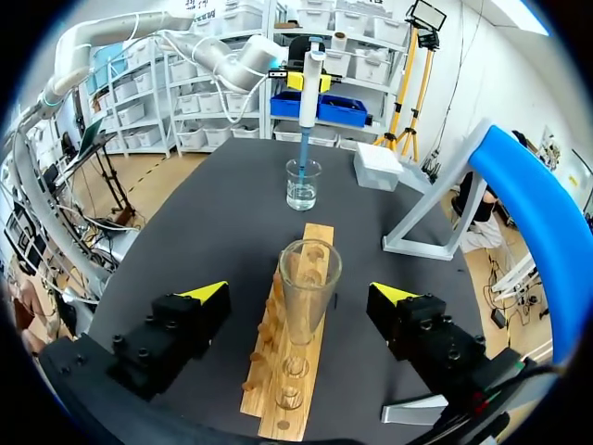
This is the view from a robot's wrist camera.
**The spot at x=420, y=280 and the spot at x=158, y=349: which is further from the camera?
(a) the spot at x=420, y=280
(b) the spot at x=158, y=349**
a

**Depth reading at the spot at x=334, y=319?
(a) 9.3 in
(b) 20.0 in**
a

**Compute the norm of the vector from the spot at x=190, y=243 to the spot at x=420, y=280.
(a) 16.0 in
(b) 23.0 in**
a

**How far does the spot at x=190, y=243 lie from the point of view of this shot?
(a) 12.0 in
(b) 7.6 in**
a

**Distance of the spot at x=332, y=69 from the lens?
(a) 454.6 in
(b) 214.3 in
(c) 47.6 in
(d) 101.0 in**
c

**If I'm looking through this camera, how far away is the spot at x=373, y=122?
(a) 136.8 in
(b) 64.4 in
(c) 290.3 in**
b

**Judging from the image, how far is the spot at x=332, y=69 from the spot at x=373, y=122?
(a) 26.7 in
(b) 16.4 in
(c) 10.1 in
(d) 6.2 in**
a

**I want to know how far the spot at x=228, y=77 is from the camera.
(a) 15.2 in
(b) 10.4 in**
a

